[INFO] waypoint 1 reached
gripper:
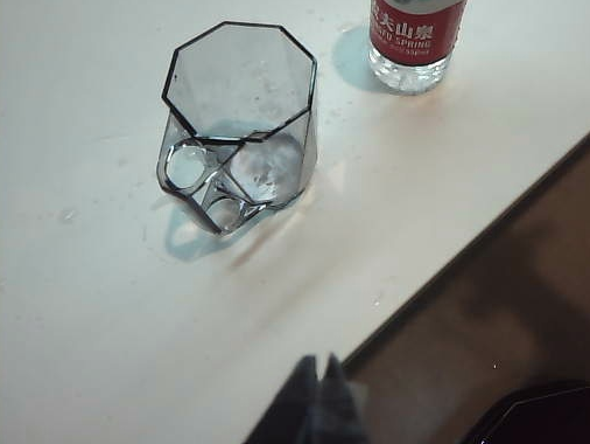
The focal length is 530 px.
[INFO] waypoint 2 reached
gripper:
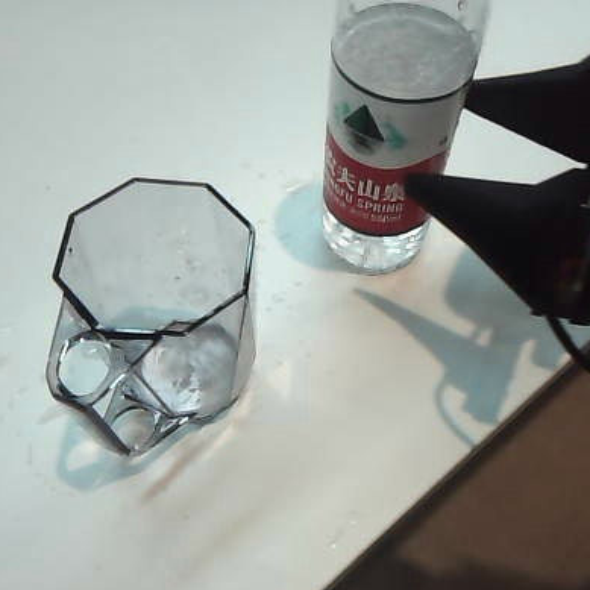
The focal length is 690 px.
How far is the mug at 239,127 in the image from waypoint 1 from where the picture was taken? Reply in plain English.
The depth of the mug at 239,127 in the image from waypoint 1 is 38.0 centimeters.
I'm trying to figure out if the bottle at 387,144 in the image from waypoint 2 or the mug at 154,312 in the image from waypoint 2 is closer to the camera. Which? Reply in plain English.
Of the bottle at 387,144 in the image from waypoint 2 and the mug at 154,312 in the image from waypoint 2, the one in front from the camera's view is the bottle.
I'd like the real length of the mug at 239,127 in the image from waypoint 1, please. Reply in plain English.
End to end, the mug at 239,127 in the image from waypoint 1 spans about 13.4 centimeters.
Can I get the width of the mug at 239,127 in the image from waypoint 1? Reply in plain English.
In reality, the mug at 239,127 in the image from waypoint 1 is 8.1 centimeters wide.
